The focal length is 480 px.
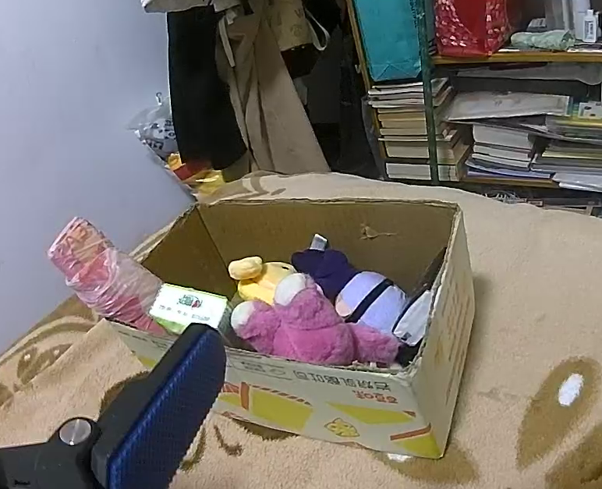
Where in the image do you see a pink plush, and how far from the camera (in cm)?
(313, 327), 27.3 cm

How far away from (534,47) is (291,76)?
0.641m

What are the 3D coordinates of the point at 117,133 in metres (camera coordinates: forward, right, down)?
(1.337, -0.560, -0.304)

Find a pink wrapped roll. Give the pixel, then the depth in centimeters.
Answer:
(99, 277), 33.5 centimeters

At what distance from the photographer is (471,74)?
1.074 m

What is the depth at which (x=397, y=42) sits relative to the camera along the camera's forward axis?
103.4 cm

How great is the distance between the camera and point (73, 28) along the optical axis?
1167 mm

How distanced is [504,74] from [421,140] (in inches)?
10.58

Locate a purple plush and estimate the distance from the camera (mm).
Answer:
(364, 292), 347 mm

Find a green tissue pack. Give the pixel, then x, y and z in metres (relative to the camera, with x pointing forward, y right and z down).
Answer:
(186,306), at (0.300, -0.074, 0.039)

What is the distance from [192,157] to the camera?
4.303 ft

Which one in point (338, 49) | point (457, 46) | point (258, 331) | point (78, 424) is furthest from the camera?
point (338, 49)

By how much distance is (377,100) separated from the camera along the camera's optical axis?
117.0 centimetres

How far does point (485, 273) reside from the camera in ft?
1.392

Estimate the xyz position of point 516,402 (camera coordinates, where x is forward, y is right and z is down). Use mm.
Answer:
(305, 146, 117)

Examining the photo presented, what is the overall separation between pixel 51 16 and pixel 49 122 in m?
0.290

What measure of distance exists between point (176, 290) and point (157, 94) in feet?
4.031

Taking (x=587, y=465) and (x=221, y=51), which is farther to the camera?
(x=221, y=51)

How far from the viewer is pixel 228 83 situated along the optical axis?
1.221 m

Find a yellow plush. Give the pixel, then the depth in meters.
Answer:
(263,277), 0.369 meters

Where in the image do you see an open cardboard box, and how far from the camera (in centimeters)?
(321,394), 27.9 centimeters

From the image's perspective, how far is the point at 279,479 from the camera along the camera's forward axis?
0.322 metres

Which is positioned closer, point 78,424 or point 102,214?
point 78,424
